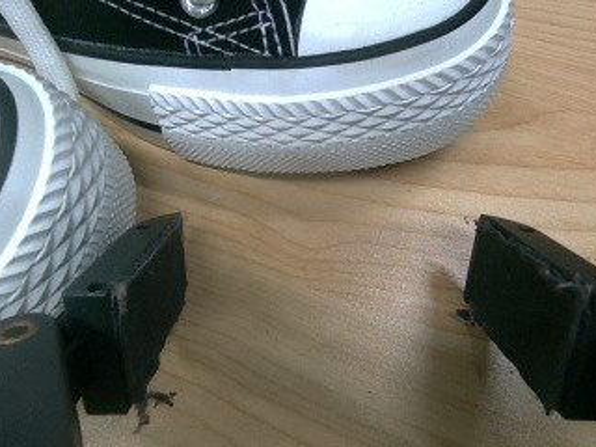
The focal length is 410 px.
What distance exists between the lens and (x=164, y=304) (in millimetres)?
78

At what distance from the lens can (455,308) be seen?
0.11 metres

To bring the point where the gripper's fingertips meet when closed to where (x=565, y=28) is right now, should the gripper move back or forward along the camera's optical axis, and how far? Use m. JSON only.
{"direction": "forward", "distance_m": 0.046}

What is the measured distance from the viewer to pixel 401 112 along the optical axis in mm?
97

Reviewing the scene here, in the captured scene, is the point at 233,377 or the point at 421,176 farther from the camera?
the point at 421,176

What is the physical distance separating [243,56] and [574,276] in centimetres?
7.9

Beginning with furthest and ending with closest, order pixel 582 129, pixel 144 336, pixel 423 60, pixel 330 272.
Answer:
1. pixel 582 129
2. pixel 330 272
3. pixel 423 60
4. pixel 144 336

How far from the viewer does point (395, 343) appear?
103 mm

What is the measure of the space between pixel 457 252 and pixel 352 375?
0.148 ft

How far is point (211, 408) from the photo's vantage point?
0.10m

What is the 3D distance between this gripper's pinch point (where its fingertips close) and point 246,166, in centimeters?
3.1

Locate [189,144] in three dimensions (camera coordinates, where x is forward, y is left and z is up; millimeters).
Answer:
(113, 31, 22)

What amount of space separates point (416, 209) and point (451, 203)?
11 mm

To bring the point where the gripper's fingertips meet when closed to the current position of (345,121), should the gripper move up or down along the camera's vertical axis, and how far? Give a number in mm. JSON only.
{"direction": "up", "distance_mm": 31}

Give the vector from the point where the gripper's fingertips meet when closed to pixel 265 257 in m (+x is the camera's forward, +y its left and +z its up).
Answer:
(0.001, 0.015, -0.003)

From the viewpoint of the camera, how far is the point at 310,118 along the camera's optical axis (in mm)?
97

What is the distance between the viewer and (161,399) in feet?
0.32

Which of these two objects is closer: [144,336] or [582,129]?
[144,336]

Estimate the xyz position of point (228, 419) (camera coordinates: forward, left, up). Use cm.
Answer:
(9.5, 1.7, -4.6)

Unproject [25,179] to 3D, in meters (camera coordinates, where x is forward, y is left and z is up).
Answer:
(0.074, 0.051, 0.008)

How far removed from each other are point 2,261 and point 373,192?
0.09 m

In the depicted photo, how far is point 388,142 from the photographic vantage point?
10.4 cm

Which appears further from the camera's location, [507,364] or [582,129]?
[582,129]

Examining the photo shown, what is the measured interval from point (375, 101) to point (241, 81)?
0.104ft

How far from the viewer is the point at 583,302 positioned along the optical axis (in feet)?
0.20

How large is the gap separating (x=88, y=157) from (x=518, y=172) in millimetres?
120

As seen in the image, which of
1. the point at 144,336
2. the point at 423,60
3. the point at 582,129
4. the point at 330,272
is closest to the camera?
the point at 144,336
